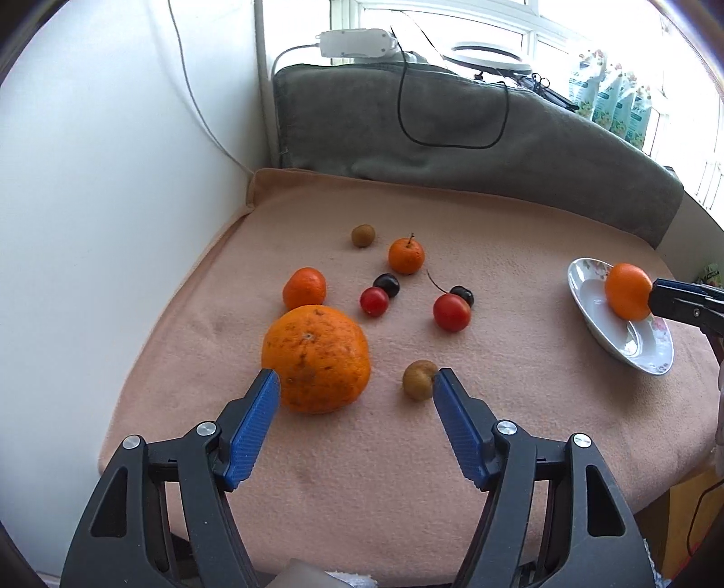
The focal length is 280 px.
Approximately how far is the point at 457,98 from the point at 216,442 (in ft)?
1.386

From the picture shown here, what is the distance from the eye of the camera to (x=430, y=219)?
0.351m

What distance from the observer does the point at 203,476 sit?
0.177ft

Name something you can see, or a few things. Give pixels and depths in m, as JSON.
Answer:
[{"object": "small round cherries", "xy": [450, 311], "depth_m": 0.218}, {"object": "big speckled orange", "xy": [316, 358], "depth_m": 0.158}]

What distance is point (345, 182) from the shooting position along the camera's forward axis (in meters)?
0.398

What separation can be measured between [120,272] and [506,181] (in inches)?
19.09

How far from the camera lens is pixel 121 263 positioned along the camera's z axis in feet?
0.553

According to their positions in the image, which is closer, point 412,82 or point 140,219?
point 140,219

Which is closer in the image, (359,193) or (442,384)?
(442,384)

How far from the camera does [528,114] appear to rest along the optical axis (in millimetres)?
275

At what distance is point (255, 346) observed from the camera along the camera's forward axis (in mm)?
218

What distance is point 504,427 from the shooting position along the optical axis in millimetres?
74

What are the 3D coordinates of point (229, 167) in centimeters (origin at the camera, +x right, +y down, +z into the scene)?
(-16.8, -17.4, 30.7)

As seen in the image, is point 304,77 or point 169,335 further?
point 304,77

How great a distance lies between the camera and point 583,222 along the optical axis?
36.2 cm

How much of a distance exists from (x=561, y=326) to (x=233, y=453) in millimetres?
294

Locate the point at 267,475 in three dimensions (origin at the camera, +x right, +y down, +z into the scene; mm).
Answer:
(-58, 114, 148)

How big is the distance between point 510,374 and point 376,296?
13.1 centimetres
